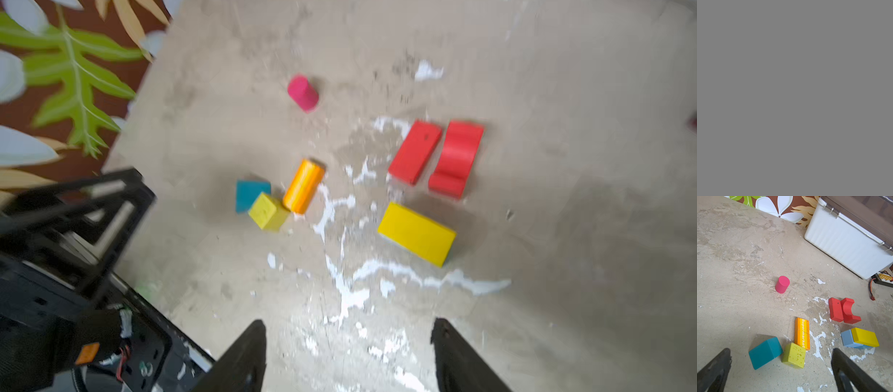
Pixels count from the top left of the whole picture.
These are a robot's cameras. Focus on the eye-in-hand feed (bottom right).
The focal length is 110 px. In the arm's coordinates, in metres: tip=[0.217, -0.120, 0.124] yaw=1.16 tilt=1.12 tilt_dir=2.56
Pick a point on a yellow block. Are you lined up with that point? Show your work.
Yellow block: pixel (864, 336)
Spot straight below the gripper: (757, 367)
Offset right in the picture ≈ 0.222 m
Offset up in the picture ≈ 0.053 m
Picture right, in the arm's axes = (cos(yaw), sin(yaw)) = (cos(1.16), sin(1.16)) = (0.399, 0.917)
Picture up, in the arm's axes = (-sin(yaw), cos(yaw)) = (-0.917, 0.399)
Move = offset right × picture right + offset up × picture up = 0.222 × (0.399, 0.917) + 0.053 × (-0.917, 0.399) = (0.040, 0.225) m
Target = tip + move = (0.217, -0.120) + (0.040, 0.225) = (0.257, 0.105) m
Length of the move = √(0.040² + 0.225²) = 0.229 m
Lined up (within 0.02 m)? 0.229 ≥ 0.02, so no
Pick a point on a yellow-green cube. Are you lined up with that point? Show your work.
Yellow-green cube: pixel (793, 355)
Spot straight below the gripper: (757, 367)
Offset right in the picture ≈ 0.055 m
Offset up in the picture ≈ 0.015 m
Picture right, in the arm's axes = (cos(yaw), sin(yaw)) = (cos(1.16), sin(1.16)) = (0.399, 0.917)
Picture up, in the arm's axes = (-sin(yaw), cos(yaw)) = (-0.917, 0.399)
Move = offset right × picture right + offset up × picture up = 0.055 × (0.399, 0.917) + 0.015 × (-0.917, 0.399) = (0.008, 0.056) m
Target = tip + move = (0.217, -0.120) + (0.008, 0.056) = (0.225, -0.064) m
Length of the move = √(0.008² + 0.056²) = 0.057 m
Lined up (within 0.02 m)? 0.057 ≥ 0.02, so no
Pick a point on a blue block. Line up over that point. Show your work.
Blue block: pixel (847, 338)
Spot straight below the gripper: (757, 367)
Offset right in the picture ≈ 0.202 m
Offset up in the picture ≈ 0.055 m
Picture right, in the arm's axes = (cos(yaw), sin(yaw)) = (cos(1.16), sin(1.16)) = (0.399, 0.917)
Picture up, in the arm's axes = (-sin(yaw), cos(yaw)) = (-0.917, 0.399)
Move = offset right × picture right + offset up × picture up = 0.202 × (0.399, 0.917) + 0.055 × (-0.917, 0.399) = (0.030, 0.207) m
Target = tip + move = (0.217, -0.120) + (0.030, 0.207) = (0.247, 0.087) m
Length of the move = √(0.030² + 0.207²) = 0.209 m
Lined up before the move (within 0.02 m)? 0.209 ≥ 0.02, so no
